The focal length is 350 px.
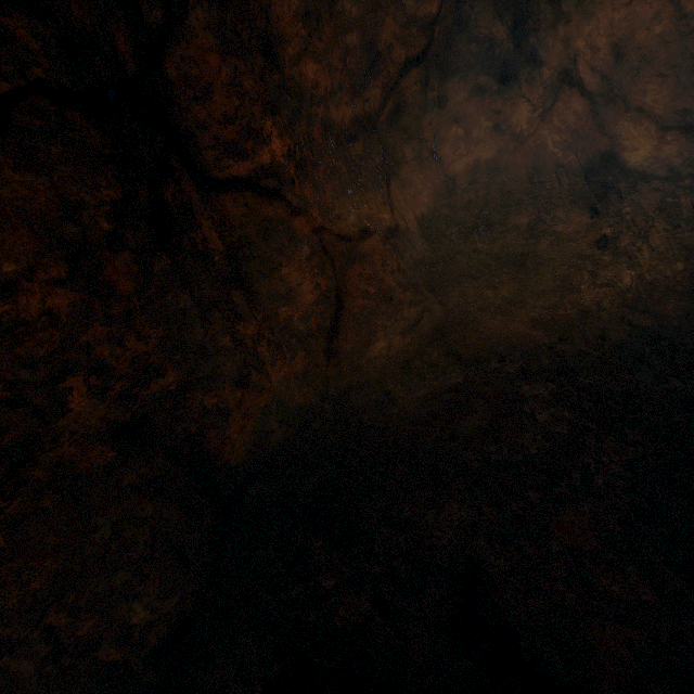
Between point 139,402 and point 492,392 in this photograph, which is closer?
point 139,402

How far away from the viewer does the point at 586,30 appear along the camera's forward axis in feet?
16.5

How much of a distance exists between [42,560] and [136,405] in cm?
85

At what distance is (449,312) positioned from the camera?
146 inches

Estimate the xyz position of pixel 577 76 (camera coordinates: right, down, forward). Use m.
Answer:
(3.59, -4.21, 5.40)

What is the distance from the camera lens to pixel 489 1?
527 cm

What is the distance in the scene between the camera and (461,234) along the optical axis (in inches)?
197

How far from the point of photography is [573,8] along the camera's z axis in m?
4.96

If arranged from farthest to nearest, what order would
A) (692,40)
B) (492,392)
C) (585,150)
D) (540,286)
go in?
(585,150) → (692,40) → (540,286) → (492,392)

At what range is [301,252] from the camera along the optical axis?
2900mm

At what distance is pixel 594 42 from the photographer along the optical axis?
5.06 m

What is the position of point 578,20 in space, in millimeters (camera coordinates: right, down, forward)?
(3357, -4740, 5031)

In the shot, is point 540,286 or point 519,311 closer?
point 519,311

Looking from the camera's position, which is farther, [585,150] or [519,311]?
[585,150]

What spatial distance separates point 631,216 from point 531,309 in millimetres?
2498

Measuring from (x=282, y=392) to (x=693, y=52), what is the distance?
281 inches

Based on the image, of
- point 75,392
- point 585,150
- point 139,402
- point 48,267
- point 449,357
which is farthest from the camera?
point 585,150

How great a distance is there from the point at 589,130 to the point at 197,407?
7.35 meters

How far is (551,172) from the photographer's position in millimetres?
6031

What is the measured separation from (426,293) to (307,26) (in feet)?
8.58

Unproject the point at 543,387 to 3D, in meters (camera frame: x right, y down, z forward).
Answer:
(1.55, 0.32, 2.74)

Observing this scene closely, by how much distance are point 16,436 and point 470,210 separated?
5.78 metres

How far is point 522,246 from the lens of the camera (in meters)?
4.45
